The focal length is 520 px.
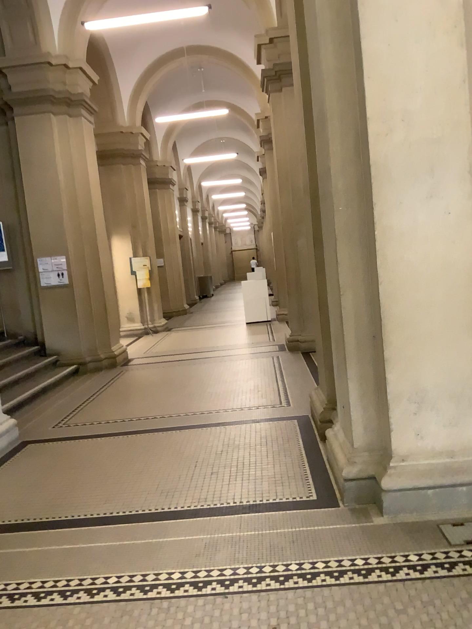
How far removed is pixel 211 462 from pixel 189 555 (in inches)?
49.1

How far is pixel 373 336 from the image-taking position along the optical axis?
9.75 feet

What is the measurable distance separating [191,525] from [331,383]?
153cm

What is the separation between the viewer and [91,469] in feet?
13.2

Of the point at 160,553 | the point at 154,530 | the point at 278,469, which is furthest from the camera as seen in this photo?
the point at 278,469

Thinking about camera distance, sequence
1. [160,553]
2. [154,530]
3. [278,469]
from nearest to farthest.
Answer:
[160,553], [154,530], [278,469]

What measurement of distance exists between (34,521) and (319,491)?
5.77 ft

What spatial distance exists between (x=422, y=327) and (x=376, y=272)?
0.38m

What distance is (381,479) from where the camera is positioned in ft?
9.51

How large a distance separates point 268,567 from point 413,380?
4.03ft

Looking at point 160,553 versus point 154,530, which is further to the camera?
point 154,530

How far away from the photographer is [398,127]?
8.98 feet

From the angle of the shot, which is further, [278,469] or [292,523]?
[278,469]

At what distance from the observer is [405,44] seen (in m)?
2.70

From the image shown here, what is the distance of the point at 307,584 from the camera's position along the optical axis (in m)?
2.33

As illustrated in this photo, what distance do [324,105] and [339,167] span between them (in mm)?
355

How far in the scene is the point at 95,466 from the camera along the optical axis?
406cm

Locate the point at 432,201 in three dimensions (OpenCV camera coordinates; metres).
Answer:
(1.03, -0.59, 2.77)

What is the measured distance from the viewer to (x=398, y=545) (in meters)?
2.57

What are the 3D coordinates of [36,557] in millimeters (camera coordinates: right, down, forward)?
(-1064, 1304, 2789)

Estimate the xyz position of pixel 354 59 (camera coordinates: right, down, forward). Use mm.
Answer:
(622, -1349, 2787)

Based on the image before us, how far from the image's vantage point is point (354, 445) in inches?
122
